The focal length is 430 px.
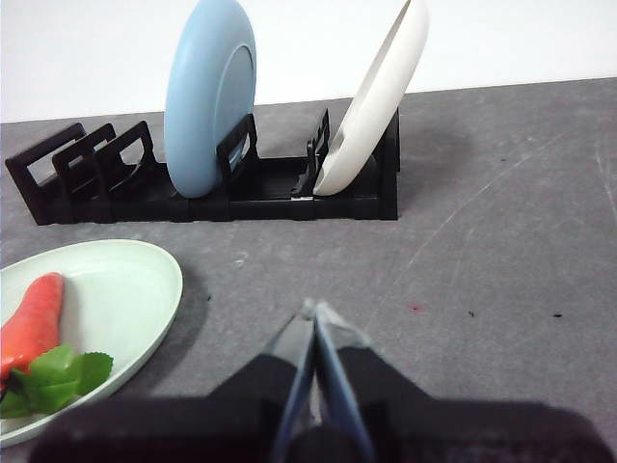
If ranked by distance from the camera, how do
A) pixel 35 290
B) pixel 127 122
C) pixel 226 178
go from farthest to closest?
pixel 127 122, pixel 226 178, pixel 35 290

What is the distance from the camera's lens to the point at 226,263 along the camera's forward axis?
380 mm

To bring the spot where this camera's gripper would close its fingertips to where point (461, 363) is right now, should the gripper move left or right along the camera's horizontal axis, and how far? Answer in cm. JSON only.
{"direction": "right", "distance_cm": 8.7}

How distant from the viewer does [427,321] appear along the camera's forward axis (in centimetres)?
29.2

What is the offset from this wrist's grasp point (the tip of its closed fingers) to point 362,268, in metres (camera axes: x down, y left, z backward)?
(0.005, -0.037, -0.216)

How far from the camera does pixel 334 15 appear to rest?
0.690 metres

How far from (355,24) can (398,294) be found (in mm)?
528

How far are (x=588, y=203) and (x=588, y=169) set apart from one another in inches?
2.68

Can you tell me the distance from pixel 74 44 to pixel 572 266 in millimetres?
850

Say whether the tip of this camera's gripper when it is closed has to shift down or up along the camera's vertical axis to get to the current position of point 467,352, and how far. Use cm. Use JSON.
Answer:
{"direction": "down", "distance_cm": 4.9}

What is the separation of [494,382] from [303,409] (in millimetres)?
178

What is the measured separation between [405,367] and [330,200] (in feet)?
0.625

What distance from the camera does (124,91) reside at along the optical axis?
2.667 feet

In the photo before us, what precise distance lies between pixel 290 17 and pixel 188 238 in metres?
0.454

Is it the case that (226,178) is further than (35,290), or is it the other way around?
(226,178)

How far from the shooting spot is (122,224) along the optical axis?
466 mm

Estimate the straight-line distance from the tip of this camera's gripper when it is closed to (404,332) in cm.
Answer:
16.9

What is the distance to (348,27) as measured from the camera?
0.696 meters

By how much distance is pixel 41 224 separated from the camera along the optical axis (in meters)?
0.485

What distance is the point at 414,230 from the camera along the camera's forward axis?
387 millimetres

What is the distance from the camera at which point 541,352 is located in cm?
25.9

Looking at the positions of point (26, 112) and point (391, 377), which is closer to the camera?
point (391, 377)

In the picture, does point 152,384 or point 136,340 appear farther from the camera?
point 136,340

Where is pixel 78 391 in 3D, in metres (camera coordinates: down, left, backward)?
(0.093, 0.138, -0.253)

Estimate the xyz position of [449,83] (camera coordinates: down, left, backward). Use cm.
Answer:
(-23.9, -21.8, -71.1)

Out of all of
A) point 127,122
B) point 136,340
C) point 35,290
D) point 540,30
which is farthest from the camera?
point 127,122

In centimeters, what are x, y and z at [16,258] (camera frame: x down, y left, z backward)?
(2.9, 29.6, -43.1)
